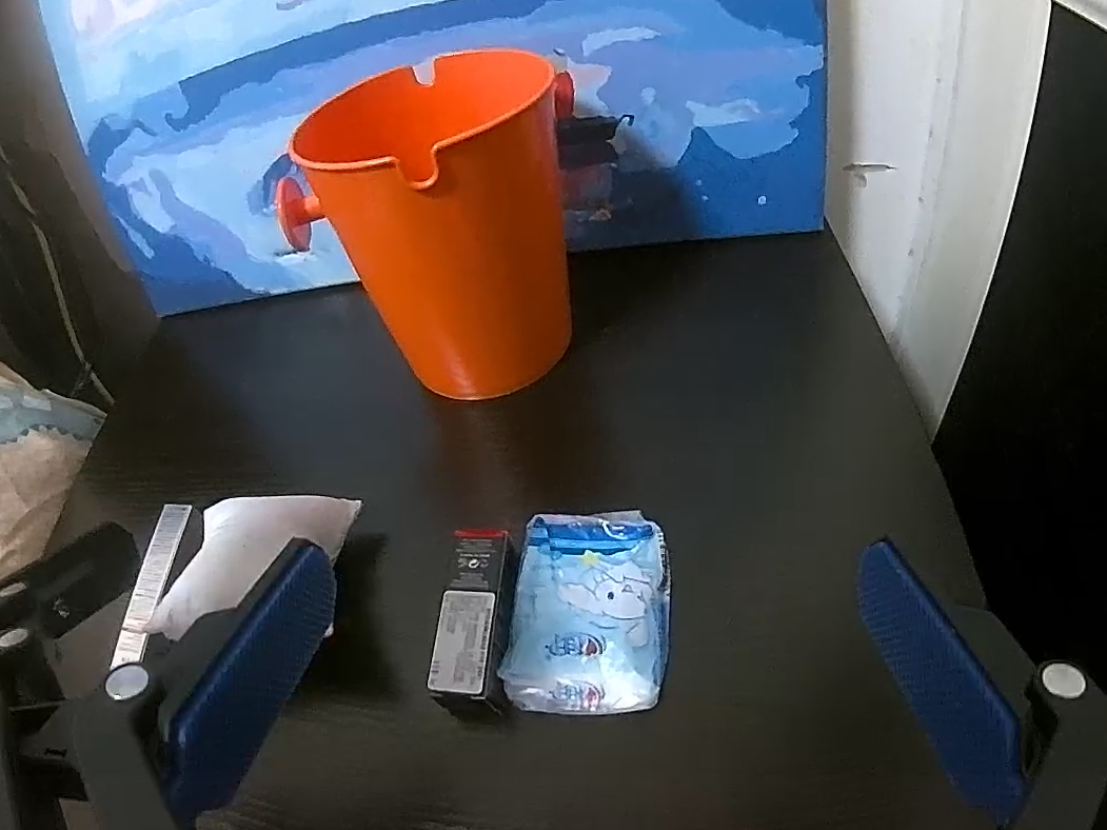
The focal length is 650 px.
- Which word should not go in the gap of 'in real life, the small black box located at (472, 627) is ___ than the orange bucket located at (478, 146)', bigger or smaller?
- bigger
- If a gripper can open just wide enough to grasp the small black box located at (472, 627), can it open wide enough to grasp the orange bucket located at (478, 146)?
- no
